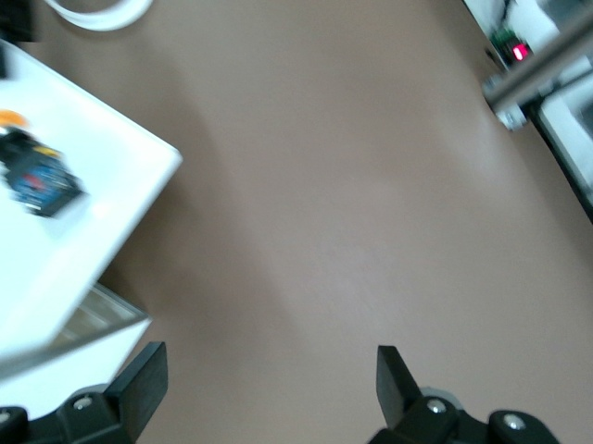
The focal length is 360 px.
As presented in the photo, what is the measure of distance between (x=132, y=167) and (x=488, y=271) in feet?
1.514

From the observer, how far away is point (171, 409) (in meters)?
0.466

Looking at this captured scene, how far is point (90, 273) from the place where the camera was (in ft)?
0.913

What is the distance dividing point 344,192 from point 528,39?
311 millimetres

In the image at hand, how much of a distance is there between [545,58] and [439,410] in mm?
441

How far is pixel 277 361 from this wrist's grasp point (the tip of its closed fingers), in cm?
33.6

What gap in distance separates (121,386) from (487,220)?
50.5 centimetres

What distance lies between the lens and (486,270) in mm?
494

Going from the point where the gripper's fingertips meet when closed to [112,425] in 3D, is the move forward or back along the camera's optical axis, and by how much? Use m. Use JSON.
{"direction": "back", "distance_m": 0.066}

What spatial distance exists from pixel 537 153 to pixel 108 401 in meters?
0.589

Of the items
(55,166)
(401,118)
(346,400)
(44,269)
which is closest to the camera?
(55,166)

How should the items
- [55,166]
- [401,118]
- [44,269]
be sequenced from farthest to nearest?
[401,118] → [44,269] → [55,166]

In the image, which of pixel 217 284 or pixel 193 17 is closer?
pixel 217 284

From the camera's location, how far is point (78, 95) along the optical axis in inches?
11.50

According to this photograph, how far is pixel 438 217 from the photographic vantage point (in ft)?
1.639

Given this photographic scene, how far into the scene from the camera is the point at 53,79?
0.293m

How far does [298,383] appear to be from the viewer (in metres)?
0.473

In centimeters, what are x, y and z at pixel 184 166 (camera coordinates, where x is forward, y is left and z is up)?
(49.9, 15.9, 8.0)

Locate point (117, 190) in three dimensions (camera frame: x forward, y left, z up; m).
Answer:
(0.285, 0.145, 0.027)

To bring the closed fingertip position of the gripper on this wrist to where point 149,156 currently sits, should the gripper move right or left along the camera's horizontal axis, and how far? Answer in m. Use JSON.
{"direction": "left", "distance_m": 0.110}

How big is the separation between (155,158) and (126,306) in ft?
0.835

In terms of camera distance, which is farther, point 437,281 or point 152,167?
point 437,281

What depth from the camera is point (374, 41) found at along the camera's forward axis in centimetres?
52.2

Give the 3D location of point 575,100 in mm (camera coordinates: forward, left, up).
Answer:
(467, -364, 162)

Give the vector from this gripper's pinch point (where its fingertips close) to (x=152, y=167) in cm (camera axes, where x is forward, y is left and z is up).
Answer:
(12.4, 10.7, 10.5)

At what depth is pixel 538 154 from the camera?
1.675 feet

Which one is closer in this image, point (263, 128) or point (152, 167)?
point (152, 167)
